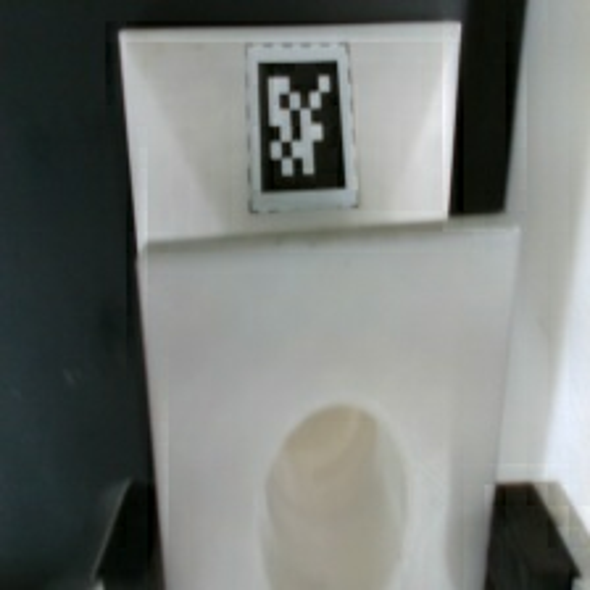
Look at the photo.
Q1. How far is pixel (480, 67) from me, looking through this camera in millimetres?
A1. 120

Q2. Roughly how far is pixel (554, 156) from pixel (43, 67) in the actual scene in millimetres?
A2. 134

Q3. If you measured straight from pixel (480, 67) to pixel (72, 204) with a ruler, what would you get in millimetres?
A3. 117

